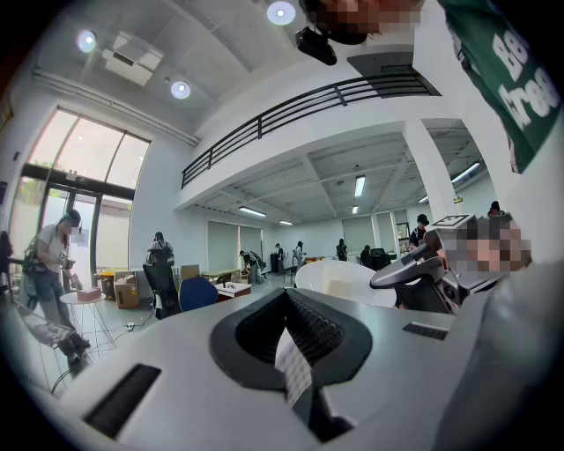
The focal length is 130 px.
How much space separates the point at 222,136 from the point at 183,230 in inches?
109.08

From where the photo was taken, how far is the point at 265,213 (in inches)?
178.44

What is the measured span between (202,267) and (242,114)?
4.38 meters

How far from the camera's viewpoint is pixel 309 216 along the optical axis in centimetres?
523.4

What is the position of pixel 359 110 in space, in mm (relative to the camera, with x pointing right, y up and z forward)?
(947, 1423, 1224)

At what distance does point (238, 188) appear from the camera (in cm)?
300.0

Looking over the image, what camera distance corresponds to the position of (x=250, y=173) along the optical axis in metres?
2.07

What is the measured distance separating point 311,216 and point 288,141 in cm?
381.6

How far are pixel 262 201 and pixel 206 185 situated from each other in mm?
1748

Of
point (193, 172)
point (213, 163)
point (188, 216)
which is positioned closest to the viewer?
point (213, 163)

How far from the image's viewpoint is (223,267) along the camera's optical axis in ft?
14.44

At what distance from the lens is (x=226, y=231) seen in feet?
15.82

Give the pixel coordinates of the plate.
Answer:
(344, 280)

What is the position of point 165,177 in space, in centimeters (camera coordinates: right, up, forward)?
(-333.2, 132.2, 290.6)

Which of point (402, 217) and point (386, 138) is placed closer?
point (386, 138)

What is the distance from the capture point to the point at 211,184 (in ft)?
7.67

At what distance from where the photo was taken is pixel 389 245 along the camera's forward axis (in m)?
4.54

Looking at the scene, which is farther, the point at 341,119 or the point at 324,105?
the point at 324,105
